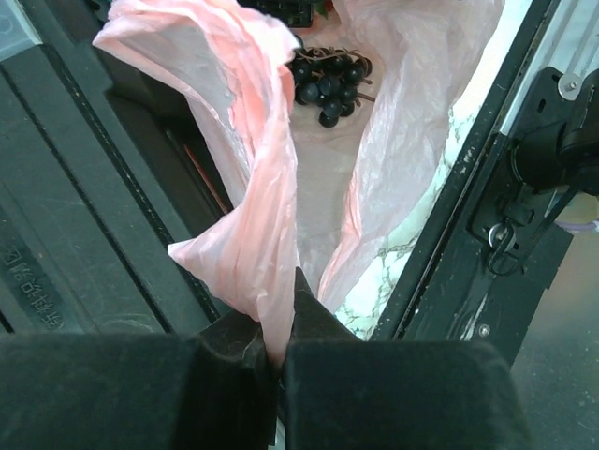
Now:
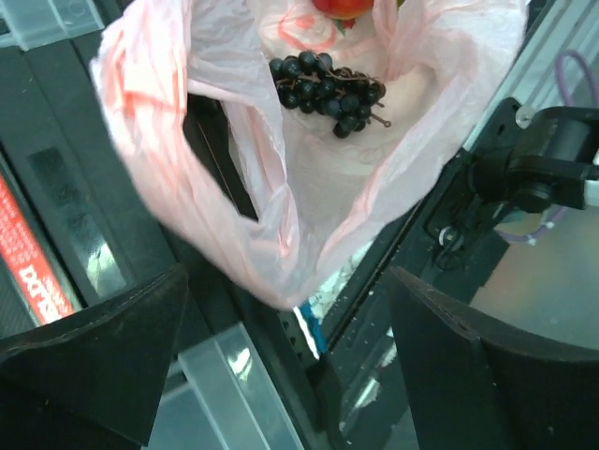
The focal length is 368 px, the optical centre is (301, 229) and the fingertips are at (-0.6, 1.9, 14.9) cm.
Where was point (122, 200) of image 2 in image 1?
[81, 252]
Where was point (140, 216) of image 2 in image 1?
[107, 269]
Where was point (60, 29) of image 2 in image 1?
out of view
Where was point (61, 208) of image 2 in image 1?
[8, 272]
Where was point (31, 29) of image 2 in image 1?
out of view
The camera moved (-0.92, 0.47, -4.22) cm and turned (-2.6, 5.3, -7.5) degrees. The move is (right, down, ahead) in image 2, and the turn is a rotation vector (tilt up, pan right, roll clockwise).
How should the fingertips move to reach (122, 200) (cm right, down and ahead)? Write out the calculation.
In image 1: (81, 252)
Lens distortion: small
With the camera's turn undone = (81, 252) rotated by (2.6, -5.3, 7.5) degrees = (32, 203)
Shift in x = 32 - 122 = -90 px
Pixels from centre = 32 - 301 = -269 px
Depth = (focal length × move right - pixels from centre × move ahead) / shift = (368 × (-0.92) - (-269) × (-4.22)) / (-90) = (-338.56 - 1135.18) / (-90) = -1473.74 / (-90) = 16.4 cm
Right of the camera = (x - centre x) × depth / focal length = (122 - 301) × 16.4 / 368 = -8.0 cm
Down from the camera = (y - centre y) × depth / focal length = (200 - 229) × 16.4 / 368 = -1.3 cm
From the fingertips = (right, down, depth) - fingertips = (-8.0, -1.3, 16.4) - (-0.6, 1.9, 14.9) = (-7.4, -3.2, 1.5) cm
Is that point where the fingertips would close? no
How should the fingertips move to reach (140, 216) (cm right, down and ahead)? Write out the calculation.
In image 1: (107, 269)
Lens distortion: small
With the camera's turn undone = (107, 269) rotated by (2.6, -5.3, 7.5) degrees = (59, 225)
Shift in x = 59 - 140 = -81 px
Pixels from centre = 59 - 301 = -242 px
Depth = (focal length × move right - pixels from centre × move ahead) / shift = (368 × (-0.92) - (-242) × (-4.22)) / (-81) = (-338.56 - 1021.24) / (-81) = -1359.8 / (-81) = 16.8 cm
Right of the camera = (x - centre x) × depth / focal length = (140 - 301) × 16.8 / 368 = -7.4 cm
Down from the camera = (y - centre y) × depth / focal length = (216 - 229) × 16.8 / 368 = -0.6 cm
From the fingertips = (right, down, depth) - fingertips = (-7.4, -0.6, 16.8) - (-0.6, 1.9, 14.9) = (-6.8, -2.5, 1.9) cm
Is that point where the fingertips would close? no
